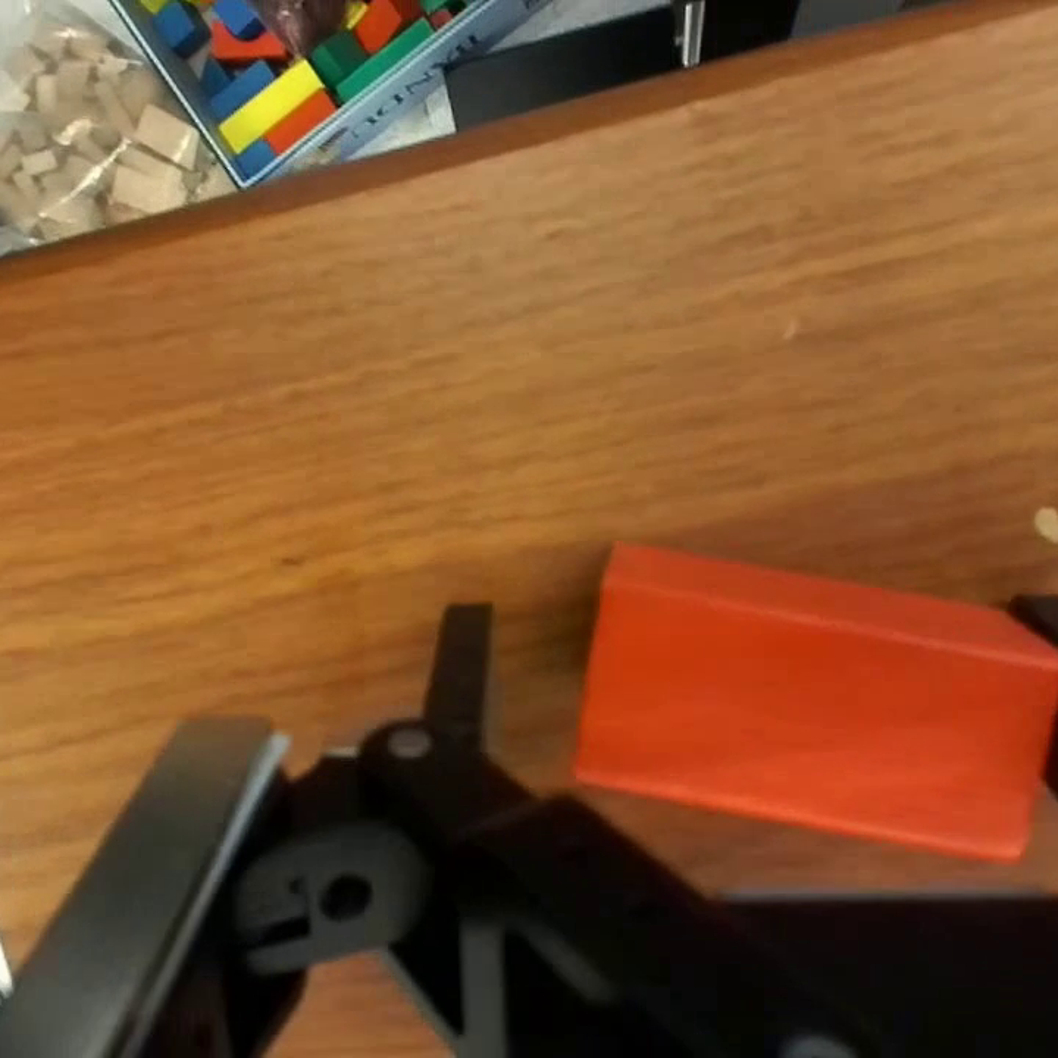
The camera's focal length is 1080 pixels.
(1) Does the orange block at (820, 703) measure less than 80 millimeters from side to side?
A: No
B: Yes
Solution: B
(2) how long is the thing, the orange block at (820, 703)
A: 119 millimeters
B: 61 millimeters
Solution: B
